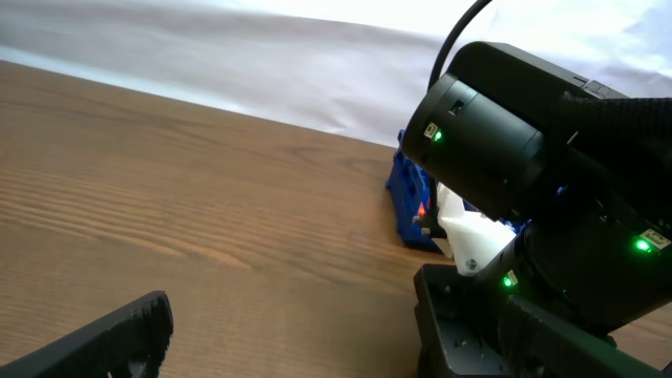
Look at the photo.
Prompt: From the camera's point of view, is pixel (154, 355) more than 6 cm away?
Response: Yes

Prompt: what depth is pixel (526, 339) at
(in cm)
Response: Depth: 8 cm.

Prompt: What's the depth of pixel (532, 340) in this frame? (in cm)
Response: I'd estimate 8 cm.

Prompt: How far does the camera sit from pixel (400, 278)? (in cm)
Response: Its depth is about 35 cm.

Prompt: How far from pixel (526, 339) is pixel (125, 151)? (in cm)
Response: Best guess: 48 cm.

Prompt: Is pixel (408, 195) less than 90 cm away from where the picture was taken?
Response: Yes

